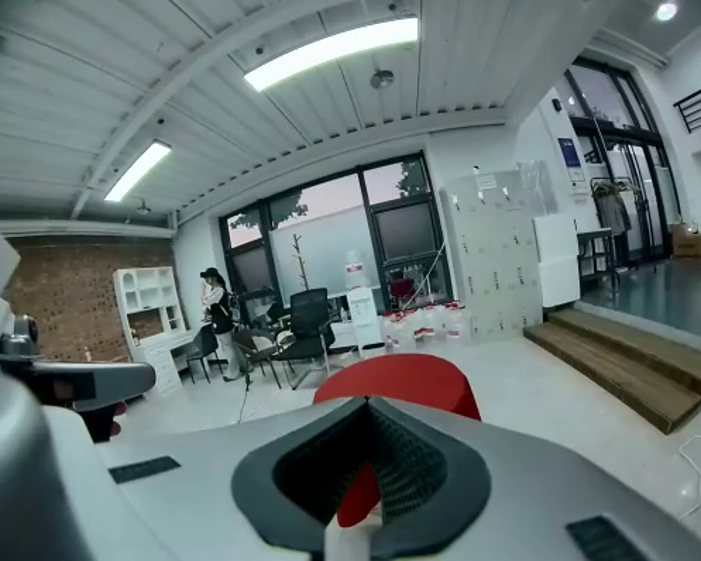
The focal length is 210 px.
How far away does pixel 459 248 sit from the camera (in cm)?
196.7

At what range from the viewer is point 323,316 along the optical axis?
215.3 centimetres

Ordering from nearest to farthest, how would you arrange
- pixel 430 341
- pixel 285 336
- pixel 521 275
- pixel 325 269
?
1. pixel 521 275
2. pixel 430 341
3. pixel 285 336
4. pixel 325 269

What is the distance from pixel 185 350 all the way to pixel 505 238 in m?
4.817

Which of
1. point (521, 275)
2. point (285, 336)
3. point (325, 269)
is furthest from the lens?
point (325, 269)

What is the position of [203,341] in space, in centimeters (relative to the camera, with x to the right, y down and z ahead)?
(-197.3, 78.3, 250.9)

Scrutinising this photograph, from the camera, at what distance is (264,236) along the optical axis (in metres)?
3.244

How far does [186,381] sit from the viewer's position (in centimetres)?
269.7

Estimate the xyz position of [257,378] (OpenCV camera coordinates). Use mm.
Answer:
(-1181, 1200, 2409)

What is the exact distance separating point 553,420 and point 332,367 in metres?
2.113

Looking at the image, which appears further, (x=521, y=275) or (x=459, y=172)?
(x=459, y=172)

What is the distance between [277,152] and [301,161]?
0.352m

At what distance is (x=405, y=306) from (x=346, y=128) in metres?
2.468

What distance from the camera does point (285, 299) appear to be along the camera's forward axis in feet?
10.773

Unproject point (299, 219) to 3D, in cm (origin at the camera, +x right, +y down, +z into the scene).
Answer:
(-76.9, -92.7, 315.9)

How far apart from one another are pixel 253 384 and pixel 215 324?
92.2 centimetres

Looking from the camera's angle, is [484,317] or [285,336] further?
[285,336]

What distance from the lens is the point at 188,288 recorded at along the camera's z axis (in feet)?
11.150

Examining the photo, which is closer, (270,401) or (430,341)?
(270,401)

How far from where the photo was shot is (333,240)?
3028 millimetres

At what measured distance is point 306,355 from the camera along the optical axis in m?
1.784

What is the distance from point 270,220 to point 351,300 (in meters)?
1.968

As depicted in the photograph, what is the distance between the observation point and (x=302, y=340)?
2.228m
